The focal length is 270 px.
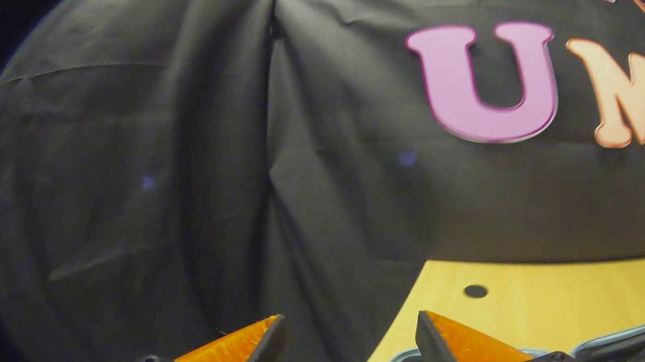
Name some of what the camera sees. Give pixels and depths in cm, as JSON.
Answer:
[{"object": "wooden worktop", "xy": [564, 299], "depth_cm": 28.3}]

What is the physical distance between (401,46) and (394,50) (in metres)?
0.019

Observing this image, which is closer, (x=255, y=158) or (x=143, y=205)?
(x=143, y=205)

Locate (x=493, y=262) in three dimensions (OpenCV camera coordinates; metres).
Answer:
(0.412, 0.216, 0.505)

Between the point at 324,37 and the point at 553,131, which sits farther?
the point at 324,37

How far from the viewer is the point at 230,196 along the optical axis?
0.591 m

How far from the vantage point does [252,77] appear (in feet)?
2.024

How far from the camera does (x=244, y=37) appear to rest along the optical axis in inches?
23.32

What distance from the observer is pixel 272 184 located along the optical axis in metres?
0.690

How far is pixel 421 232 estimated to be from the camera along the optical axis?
23.15 inches

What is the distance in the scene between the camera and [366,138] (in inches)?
23.50

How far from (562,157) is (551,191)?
0.089 meters

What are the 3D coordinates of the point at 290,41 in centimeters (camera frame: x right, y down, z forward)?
(-10.0, -44.1, 63.1)

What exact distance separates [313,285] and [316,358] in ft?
0.958

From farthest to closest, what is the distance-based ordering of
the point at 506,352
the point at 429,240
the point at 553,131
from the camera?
the point at 429,240, the point at 553,131, the point at 506,352

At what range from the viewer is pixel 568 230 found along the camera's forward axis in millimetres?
385

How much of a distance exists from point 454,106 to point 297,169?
41.6 cm

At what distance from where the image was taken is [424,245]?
1.941ft
